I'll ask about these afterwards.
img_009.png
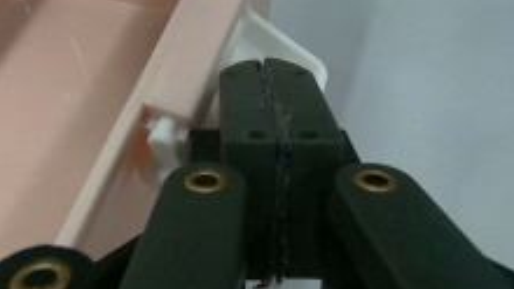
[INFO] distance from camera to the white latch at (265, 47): 10 cm
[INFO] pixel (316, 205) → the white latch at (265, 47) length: 4 cm
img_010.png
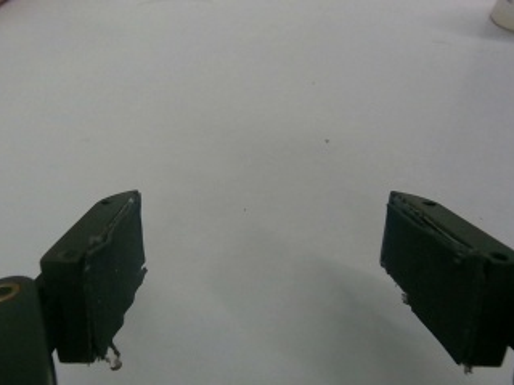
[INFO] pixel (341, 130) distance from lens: 16 cm
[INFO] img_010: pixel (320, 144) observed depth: 16 cm
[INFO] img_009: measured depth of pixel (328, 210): 8 cm
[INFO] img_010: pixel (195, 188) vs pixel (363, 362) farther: pixel (195, 188)
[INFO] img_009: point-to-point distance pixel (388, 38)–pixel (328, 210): 19 cm
